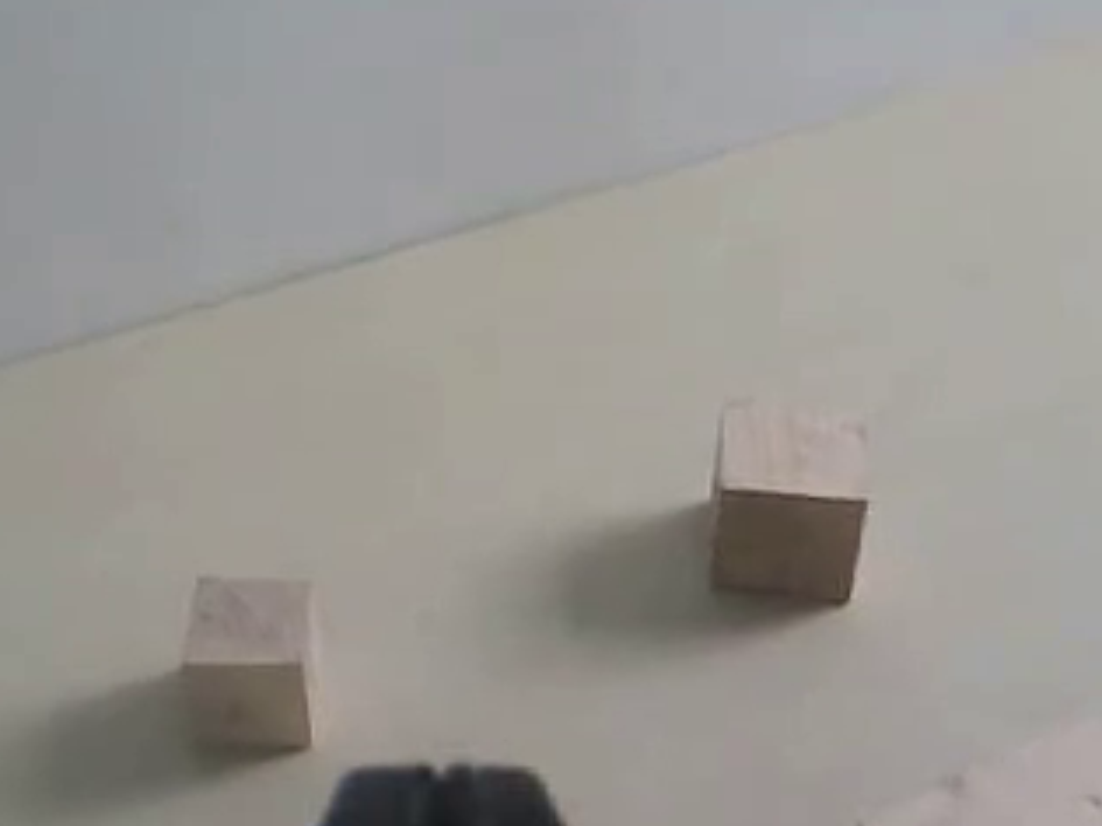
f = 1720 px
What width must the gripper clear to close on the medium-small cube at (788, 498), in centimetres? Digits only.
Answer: 5.1
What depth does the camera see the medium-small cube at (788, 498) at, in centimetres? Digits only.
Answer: 57.7
